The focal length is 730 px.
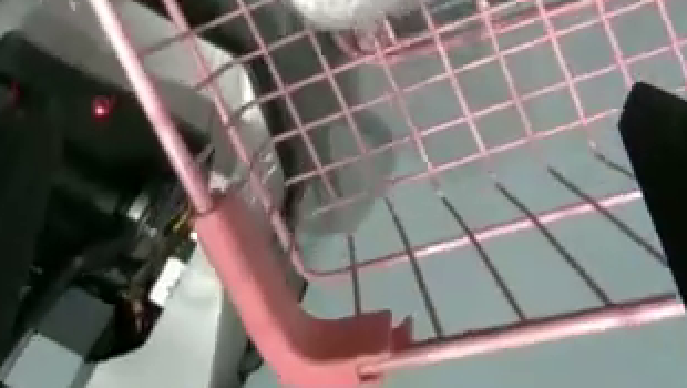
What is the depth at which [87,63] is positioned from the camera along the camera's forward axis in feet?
2.493

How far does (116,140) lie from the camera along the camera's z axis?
79.3 centimetres

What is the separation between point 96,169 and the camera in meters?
0.804

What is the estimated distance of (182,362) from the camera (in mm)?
890

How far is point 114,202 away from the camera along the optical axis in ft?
2.693
